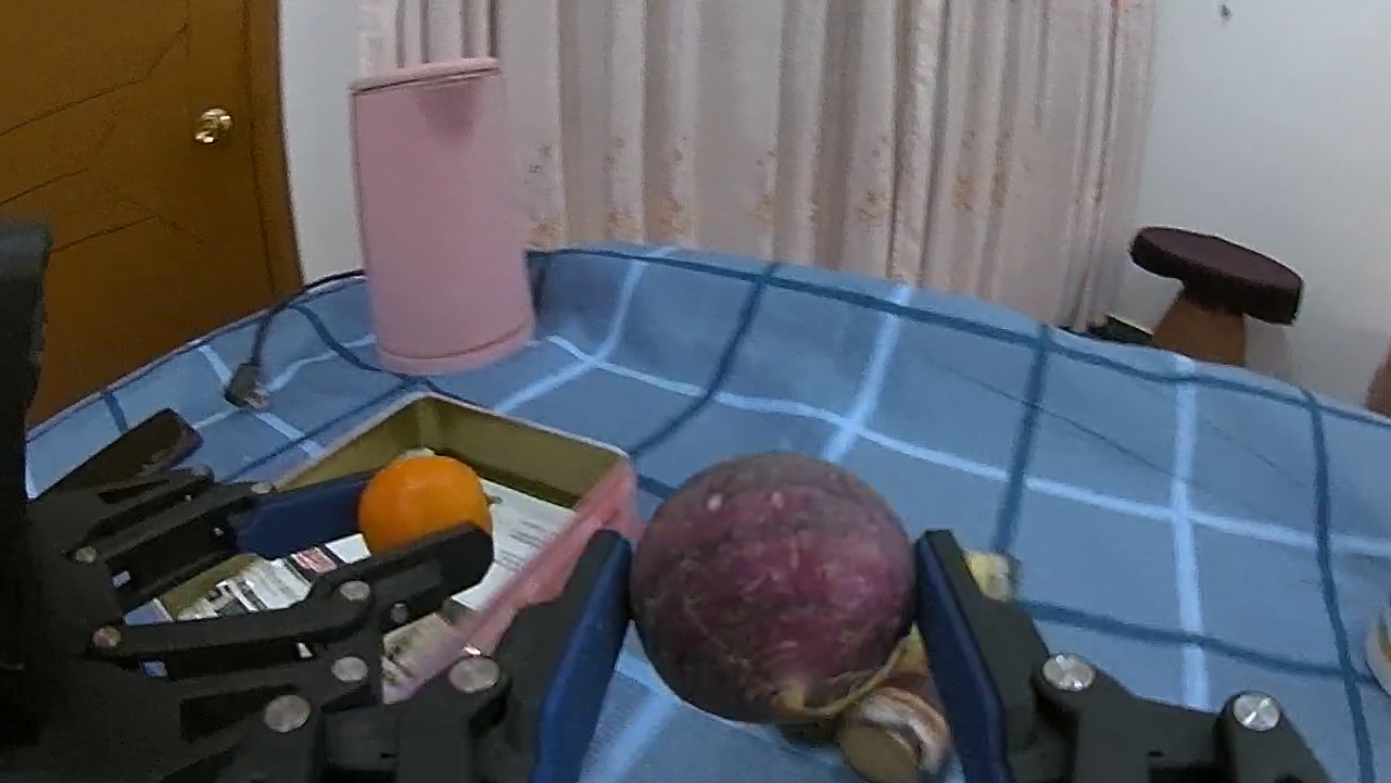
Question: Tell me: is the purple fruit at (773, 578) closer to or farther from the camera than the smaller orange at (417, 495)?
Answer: closer

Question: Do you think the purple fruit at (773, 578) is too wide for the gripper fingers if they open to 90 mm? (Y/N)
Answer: N

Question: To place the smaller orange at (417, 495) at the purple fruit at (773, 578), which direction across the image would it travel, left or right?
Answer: right

